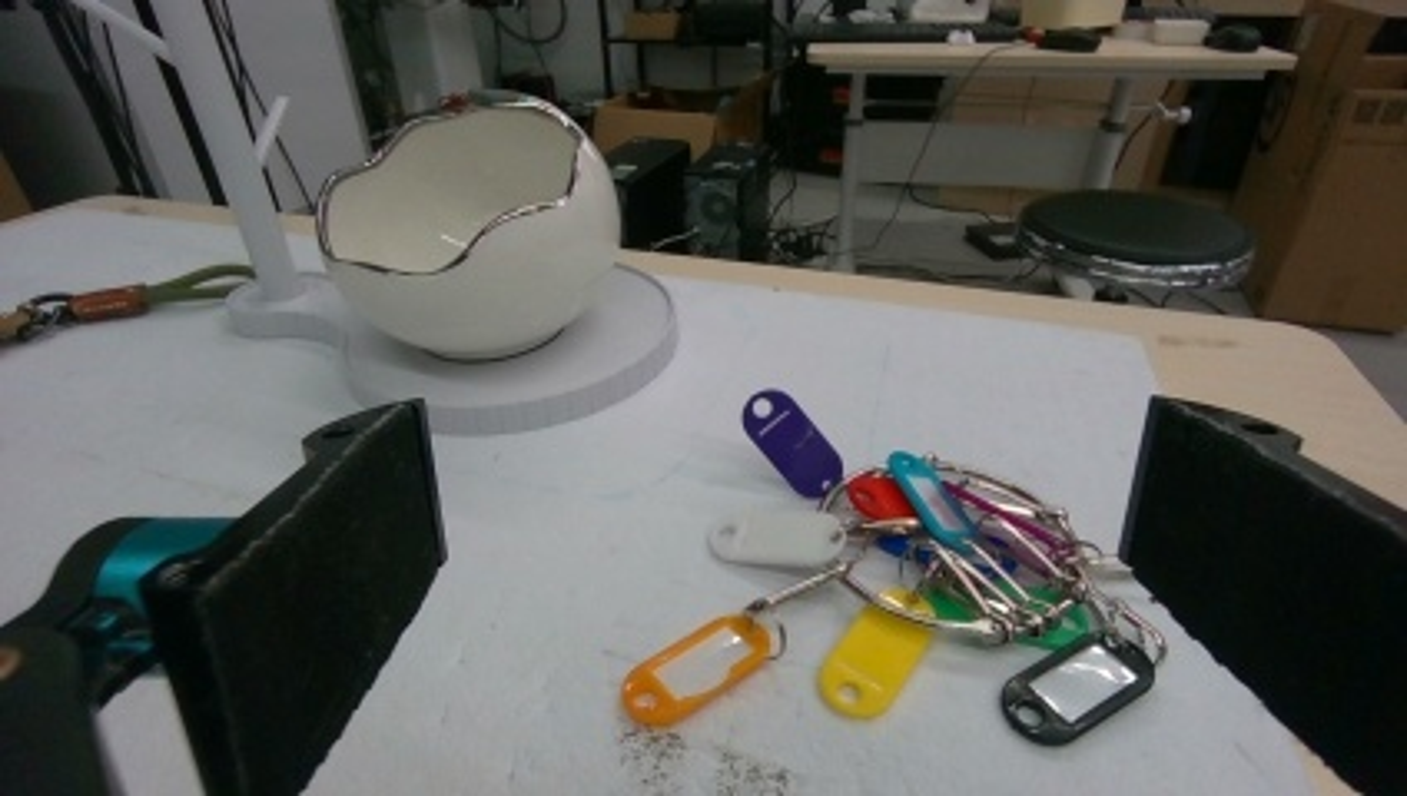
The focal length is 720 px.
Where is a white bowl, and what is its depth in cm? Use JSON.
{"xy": [486, 157], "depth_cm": 36.2}
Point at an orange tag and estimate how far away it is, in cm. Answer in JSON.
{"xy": [721, 655], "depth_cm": 21.3}
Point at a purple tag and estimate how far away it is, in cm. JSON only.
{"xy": [778, 426], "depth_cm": 26.6}
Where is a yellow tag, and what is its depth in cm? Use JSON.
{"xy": [871, 661], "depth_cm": 21.0}
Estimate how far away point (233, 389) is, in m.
0.346
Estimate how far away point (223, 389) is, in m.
0.347
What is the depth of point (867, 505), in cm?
24.9
